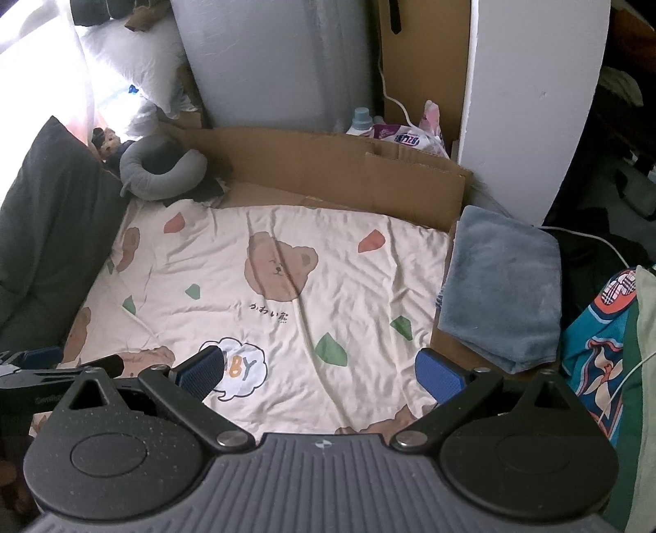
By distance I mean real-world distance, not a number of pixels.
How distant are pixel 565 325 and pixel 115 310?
1.103 meters

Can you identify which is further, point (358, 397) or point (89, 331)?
point (89, 331)

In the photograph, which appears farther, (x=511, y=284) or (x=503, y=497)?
(x=511, y=284)

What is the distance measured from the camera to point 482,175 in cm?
56.0

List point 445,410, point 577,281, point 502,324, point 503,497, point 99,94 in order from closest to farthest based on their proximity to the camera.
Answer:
1. point 503,497
2. point 445,410
3. point 502,324
4. point 577,281
5. point 99,94

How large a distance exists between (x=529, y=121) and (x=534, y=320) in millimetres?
361

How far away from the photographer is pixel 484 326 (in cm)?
43.9

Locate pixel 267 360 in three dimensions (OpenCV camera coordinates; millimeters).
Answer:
(-122, 160, 580)

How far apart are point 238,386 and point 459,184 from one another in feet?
1.966

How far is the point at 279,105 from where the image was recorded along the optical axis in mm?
698

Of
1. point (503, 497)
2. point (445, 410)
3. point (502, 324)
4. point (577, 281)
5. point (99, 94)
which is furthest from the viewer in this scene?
point (99, 94)

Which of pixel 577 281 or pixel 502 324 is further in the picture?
pixel 577 281

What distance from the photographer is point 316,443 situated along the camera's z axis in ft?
0.179

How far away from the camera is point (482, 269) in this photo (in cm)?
48.3

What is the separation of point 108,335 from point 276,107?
758 mm

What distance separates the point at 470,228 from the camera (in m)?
0.525

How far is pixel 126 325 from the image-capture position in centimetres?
65.5

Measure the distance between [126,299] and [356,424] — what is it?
0.669m

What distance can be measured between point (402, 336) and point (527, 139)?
0.468m

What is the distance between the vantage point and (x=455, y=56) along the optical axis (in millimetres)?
552

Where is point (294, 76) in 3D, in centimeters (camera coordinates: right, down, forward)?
(-8.1, -49.0, 60.8)

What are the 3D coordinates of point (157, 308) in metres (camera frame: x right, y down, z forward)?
(-0.435, 0.073, 0.682)

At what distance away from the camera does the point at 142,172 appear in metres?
0.768
